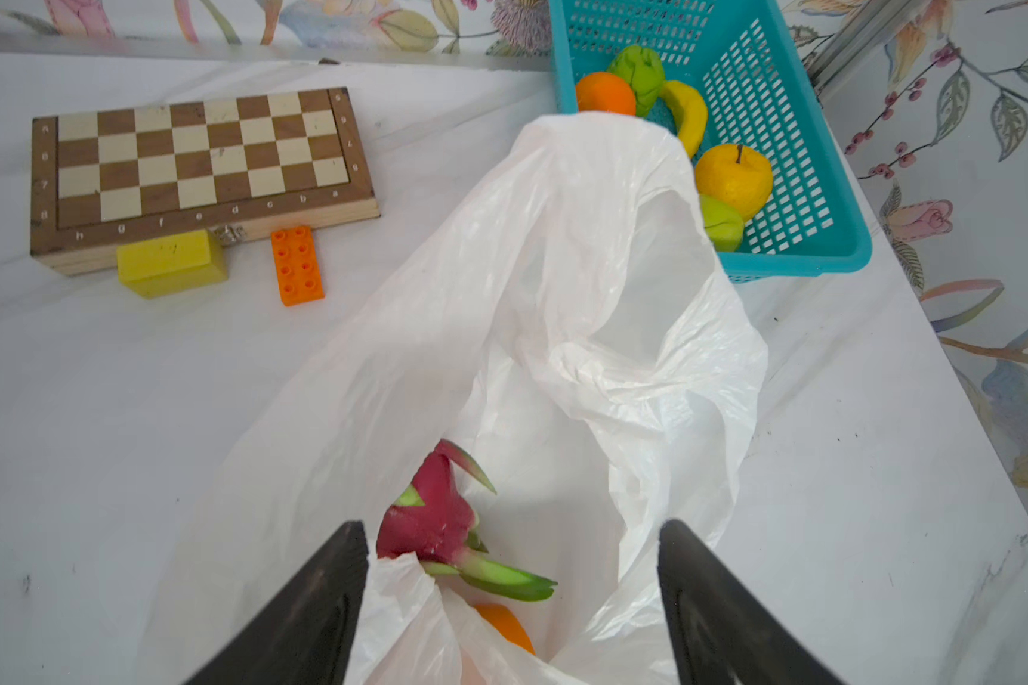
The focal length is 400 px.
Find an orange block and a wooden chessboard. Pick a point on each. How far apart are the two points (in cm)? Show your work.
Orange block: pixel (297, 263), depth ≈ 34.0 cm
Wooden chessboard: pixel (194, 162), depth ≈ 33.2 cm
Offset in the image plane ≈ 11.2 cm
Depth offset = 34.0 − 33.2 = 0.8 cm
Straight-line distance = √(offset in the image plane² + depth offset²) = √(11.2² + 0.8²) = 11.2 cm
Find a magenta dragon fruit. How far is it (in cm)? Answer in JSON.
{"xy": [436, 514], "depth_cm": 24.6}
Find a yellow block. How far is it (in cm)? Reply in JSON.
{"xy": [169, 269], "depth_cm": 30.1}
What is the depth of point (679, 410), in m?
0.222
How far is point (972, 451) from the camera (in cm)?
41.7
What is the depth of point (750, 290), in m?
0.432
